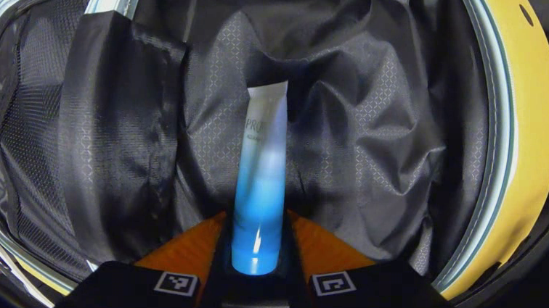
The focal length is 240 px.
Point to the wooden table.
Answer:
(531, 101)

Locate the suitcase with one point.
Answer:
[495, 72]

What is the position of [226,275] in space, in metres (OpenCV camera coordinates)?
(-0.018, 0.057, 0.080)

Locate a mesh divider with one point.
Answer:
[30, 130]

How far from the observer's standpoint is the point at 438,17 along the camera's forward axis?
0.103 metres

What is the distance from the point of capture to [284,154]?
0.400 ft

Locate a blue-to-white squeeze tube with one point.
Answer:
(261,174)

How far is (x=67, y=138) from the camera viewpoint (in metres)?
0.068

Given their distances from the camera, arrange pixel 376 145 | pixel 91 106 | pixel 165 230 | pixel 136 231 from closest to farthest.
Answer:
1. pixel 91 106
2. pixel 136 231
3. pixel 165 230
4. pixel 376 145

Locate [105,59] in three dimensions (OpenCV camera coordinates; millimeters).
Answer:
(-71, -42, 69)

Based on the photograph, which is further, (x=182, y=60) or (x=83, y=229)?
(x=182, y=60)

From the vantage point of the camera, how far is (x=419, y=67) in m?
0.132

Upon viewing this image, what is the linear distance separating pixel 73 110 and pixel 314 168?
13.2cm

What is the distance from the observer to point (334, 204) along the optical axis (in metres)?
0.144

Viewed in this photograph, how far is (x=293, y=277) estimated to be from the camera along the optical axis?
78mm

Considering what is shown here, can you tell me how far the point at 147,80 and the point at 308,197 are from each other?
11.9 centimetres

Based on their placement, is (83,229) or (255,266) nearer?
(83,229)

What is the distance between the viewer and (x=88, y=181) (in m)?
0.074

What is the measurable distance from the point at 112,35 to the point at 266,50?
89 millimetres

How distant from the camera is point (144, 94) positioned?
0.306 feet

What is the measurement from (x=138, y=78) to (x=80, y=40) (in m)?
0.038
